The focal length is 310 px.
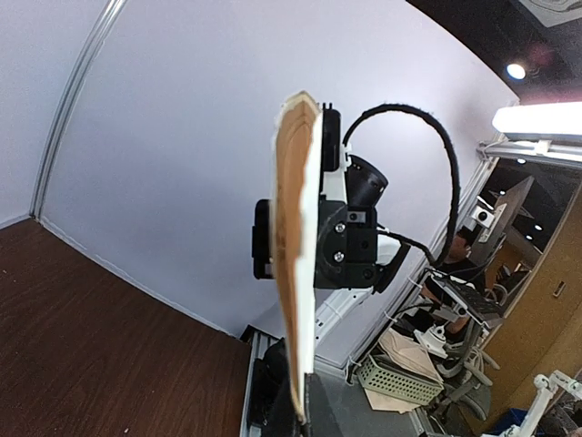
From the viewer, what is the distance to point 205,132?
0.65 m

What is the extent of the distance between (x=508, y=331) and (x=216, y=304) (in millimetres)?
2615

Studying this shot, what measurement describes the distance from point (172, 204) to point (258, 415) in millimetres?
506

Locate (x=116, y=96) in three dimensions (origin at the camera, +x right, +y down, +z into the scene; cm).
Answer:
(-44.8, -32.3, 61.4)

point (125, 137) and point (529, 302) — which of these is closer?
point (125, 137)

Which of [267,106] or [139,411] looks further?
[267,106]

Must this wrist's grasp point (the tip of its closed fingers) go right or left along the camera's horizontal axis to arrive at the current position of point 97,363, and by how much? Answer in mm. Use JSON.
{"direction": "left", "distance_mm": 355}

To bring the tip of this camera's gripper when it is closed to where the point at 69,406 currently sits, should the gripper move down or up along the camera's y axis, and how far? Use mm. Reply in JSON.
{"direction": "down", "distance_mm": 216}

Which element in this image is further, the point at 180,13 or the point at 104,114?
the point at 104,114

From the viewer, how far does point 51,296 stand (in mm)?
471

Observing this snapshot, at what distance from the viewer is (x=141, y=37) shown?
0.58m

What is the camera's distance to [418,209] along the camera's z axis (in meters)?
0.71

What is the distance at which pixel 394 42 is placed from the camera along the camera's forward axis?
0.61 metres

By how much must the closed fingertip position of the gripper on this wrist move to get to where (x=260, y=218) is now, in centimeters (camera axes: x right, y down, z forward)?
(-3.1, -6.0, 14.6)

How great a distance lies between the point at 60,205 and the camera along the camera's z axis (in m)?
0.67

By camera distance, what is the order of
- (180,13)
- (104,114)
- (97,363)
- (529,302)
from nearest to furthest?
(97,363)
(180,13)
(104,114)
(529,302)

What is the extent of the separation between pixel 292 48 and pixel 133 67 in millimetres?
388

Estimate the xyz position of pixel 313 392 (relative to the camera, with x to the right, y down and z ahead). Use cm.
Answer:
(0.4, 4.6, 7.8)

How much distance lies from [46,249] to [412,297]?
3.060ft

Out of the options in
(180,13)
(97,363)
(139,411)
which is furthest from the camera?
(180,13)

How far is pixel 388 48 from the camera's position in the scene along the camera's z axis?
0.61m

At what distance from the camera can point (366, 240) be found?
24.3 centimetres

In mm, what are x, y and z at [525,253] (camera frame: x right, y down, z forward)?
(2942, 336, 3241)

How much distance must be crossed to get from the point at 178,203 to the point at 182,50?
367 mm

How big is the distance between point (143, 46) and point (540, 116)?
88.0 centimetres

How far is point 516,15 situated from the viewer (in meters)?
1.56

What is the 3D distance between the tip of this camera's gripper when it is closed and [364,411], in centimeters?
73.8
